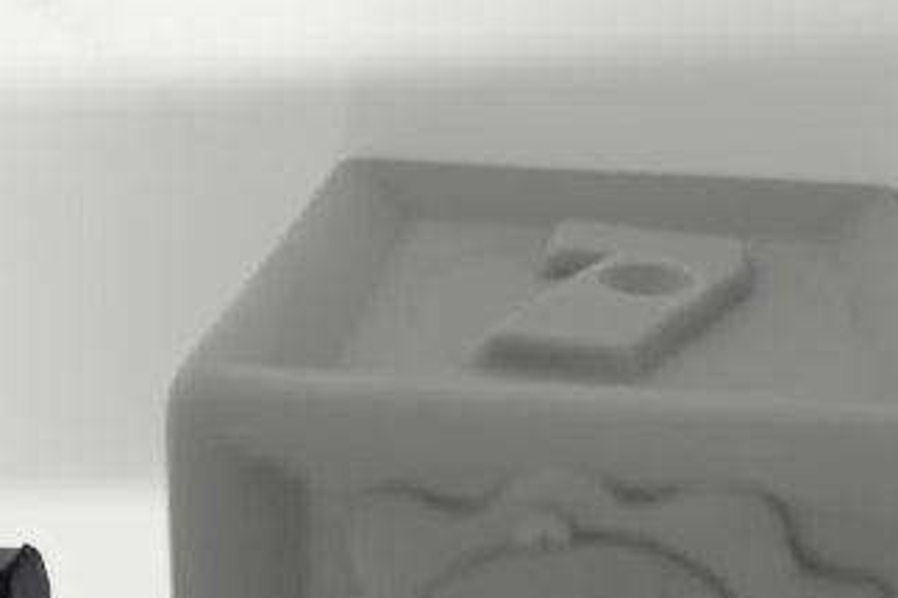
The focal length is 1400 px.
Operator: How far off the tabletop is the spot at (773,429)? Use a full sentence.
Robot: The spot at (773,429) is 5.0 cm above the tabletop.
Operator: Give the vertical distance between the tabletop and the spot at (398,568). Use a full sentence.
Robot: Measured up from the tabletop, the spot at (398,568) is at 5.1 cm.
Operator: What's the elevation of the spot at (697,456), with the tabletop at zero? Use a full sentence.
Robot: Relative to the tabletop, the height of the spot at (697,456) is 5.0 cm.
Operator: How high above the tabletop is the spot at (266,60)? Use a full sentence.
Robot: Measured up from the tabletop, the spot at (266,60) is at 0.0 cm.
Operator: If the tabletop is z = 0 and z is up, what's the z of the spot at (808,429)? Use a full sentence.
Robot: The spot at (808,429) is 5.0 cm above the tabletop.
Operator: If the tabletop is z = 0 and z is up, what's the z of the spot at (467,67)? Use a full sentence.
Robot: Measured up from the tabletop, the spot at (467,67) is at 0.0 cm.
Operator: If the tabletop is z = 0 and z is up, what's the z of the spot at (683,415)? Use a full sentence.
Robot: The spot at (683,415) is 5.0 cm above the tabletop.
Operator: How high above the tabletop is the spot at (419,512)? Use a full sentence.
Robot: Relative to the tabletop, the height of the spot at (419,512) is 5.1 cm.
